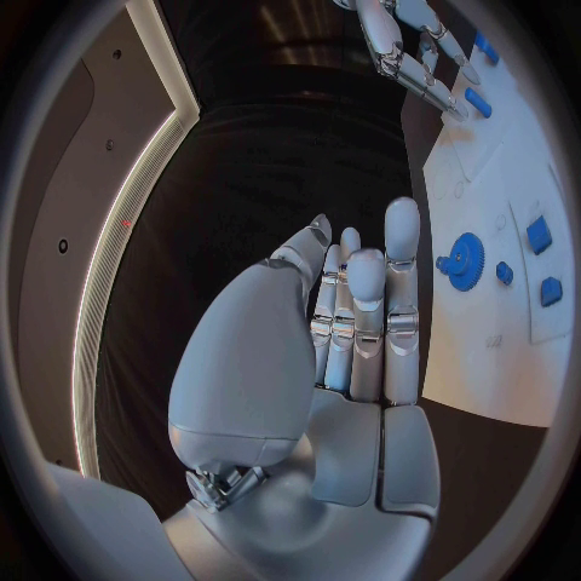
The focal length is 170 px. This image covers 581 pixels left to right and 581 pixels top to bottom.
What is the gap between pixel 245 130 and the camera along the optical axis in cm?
85.3

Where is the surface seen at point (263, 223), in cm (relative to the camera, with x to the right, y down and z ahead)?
(-13.3, -24.4, 70.6)

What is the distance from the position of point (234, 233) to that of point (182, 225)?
35.8cm

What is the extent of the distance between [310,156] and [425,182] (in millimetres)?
634

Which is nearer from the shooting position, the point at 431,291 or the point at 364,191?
the point at 431,291

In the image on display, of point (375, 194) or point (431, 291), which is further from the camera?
point (375, 194)

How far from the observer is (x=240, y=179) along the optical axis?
772mm

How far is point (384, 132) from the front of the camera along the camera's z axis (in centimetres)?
74.8

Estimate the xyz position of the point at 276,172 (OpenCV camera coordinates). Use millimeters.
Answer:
(-84, -483, 752)

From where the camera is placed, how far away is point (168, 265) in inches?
28.78

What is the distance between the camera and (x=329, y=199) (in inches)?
27.30

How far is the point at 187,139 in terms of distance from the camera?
0.94 meters

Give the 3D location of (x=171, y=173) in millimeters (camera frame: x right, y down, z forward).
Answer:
(-883, -685, 885)

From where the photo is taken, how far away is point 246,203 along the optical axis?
73.7 cm

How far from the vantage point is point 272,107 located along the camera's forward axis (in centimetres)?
87.1

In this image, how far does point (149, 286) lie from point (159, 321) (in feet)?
0.65

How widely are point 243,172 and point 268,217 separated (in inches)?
11.72

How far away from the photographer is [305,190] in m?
0.71

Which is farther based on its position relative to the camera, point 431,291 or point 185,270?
point 185,270

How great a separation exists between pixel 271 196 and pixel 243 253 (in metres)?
0.26

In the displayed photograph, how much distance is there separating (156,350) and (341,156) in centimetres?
124.5
